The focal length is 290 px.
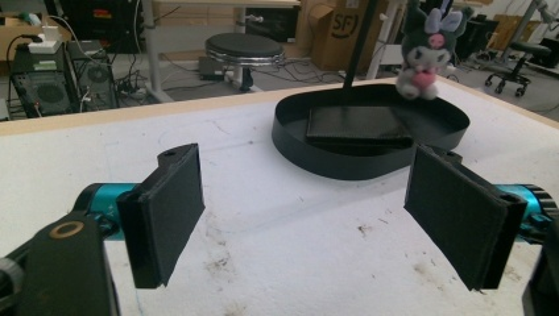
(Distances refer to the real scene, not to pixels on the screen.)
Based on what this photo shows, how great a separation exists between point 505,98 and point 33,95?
3.597 meters

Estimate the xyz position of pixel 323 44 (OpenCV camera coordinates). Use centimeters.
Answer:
(40.1, -104.2, 260.8)

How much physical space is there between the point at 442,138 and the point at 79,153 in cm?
39.4

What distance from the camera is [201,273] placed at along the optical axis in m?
0.191

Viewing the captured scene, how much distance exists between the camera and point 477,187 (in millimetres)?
73

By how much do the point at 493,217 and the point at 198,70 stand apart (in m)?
2.369

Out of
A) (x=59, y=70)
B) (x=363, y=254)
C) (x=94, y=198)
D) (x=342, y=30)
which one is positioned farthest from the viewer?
(x=342, y=30)

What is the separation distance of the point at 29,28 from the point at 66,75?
80.7cm

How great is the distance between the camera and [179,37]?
164.2 cm

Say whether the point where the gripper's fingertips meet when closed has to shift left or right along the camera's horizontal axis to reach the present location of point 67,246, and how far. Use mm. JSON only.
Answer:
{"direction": "left", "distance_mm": 53}

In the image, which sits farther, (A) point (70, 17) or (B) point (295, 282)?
(A) point (70, 17)

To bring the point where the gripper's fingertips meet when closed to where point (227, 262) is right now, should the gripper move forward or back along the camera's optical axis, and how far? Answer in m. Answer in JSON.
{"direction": "forward", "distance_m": 0.087}

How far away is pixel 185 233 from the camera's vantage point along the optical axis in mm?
89

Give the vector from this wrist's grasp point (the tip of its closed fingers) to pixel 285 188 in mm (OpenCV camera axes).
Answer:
(-4, 22, 159)

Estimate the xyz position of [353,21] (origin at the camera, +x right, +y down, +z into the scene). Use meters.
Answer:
(0.650, -1.195, 2.494)

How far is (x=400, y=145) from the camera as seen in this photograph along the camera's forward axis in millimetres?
307

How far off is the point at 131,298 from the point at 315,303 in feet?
0.374

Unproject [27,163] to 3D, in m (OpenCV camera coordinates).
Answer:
(-0.227, 0.005, 0.255)

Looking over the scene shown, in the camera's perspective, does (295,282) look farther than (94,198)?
Yes

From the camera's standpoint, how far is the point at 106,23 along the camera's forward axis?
7.052 feet

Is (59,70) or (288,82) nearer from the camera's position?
(59,70)

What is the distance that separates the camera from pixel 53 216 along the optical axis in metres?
0.213

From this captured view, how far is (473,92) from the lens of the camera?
63.3cm

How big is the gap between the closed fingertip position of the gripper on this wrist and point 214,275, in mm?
118

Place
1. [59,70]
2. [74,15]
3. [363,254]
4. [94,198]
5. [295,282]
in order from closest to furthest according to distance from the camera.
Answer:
[94,198] → [295,282] → [363,254] → [59,70] → [74,15]

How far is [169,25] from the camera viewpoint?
164.0cm

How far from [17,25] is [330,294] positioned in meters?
2.283
